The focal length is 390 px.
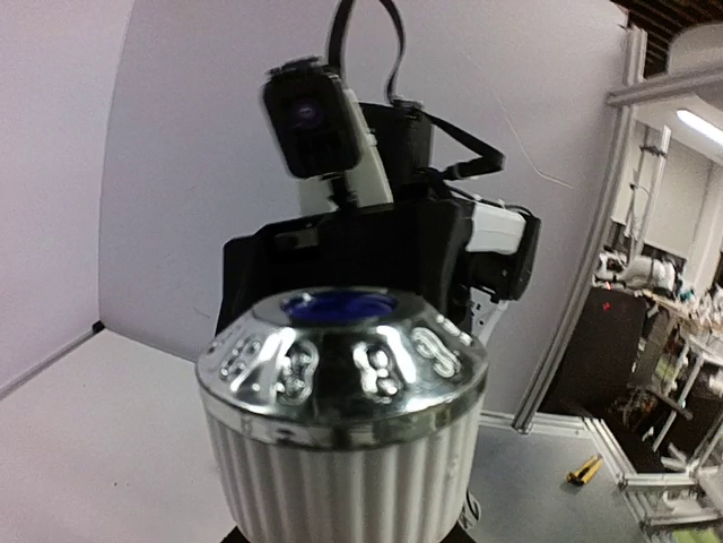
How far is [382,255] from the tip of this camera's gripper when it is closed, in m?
0.099

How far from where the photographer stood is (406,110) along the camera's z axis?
0.236 m

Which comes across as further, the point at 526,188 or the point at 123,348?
the point at 123,348

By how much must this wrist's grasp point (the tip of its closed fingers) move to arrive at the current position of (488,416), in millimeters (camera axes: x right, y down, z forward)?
(307, 290, 689)

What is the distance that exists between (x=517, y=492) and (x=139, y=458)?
65.7 centimetres

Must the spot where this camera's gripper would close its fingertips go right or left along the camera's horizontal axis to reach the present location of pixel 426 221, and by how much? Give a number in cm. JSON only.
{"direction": "right", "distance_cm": 3.2}

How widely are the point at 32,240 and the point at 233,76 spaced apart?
514 mm

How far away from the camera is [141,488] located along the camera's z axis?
1.466ft

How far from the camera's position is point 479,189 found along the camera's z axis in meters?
0.668

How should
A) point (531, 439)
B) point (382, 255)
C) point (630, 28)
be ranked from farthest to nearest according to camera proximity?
point (531, 439), point (630, 28), point (382, 255)

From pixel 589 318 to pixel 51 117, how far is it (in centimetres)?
164.5

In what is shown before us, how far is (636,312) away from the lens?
4.015 feet

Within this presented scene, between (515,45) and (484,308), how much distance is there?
18.96 inches

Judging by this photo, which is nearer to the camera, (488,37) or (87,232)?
(488,37)

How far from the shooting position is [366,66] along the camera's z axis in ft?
2.068

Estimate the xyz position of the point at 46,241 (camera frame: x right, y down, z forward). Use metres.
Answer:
(-0.620, -0.047, 0.612)

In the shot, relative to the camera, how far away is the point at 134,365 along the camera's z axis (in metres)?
0.718

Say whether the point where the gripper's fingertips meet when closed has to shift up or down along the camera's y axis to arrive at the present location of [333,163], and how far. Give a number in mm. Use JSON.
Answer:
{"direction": "up", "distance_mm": 97}

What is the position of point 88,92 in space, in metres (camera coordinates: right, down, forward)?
(-0.551, -0.360, 0.620)

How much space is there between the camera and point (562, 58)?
0.579 meters

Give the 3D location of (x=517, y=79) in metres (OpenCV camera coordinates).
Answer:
(0.304, -0.337, 0.604)

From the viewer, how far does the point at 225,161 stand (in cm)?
70.9

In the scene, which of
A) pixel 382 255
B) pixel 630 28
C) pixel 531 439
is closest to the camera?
pixel 382 255

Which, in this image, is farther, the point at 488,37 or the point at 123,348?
the point at 123,348

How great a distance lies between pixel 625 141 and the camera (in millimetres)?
579

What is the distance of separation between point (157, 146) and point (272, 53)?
30.8cm

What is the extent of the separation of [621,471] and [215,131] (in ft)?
3.734
